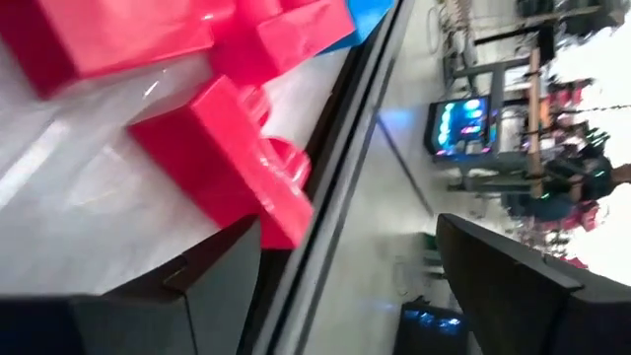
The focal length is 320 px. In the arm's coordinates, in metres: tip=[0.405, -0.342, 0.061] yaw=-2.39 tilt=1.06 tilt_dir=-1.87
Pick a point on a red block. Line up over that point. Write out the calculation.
Red block: pixel (227, 162)
Where the gripper would land: (288, 226)
Offset right in the picture ≈ -0.028 m
Offset up in the picture ≈ 0.022 m
Picture right, in the arm's axes = (cos(yaw), sin(yaw)) = (cos(-2.39), sin(-2.39)) = (-0.731, -0.683)
Picture up, in the arm's axes = (-sin(yaw), cos(yaw)) = (0.683, -0.731)
Move = offset right · picture right + offset up · picture up = -0.028 · (-0.731, -0.683) + 0.022 · (0.683, -0.731) = (0.035, 0.003) m
Goal = tip + move = (0.405, -0.342) + (0.035, 0.003) = (0.440, -0.339) m
Length of the move = √(0.035² + 0.003²) = 0.035 m
Lined up before moving (within 0.02 m)? 0.035 ≥ 0.02, so no
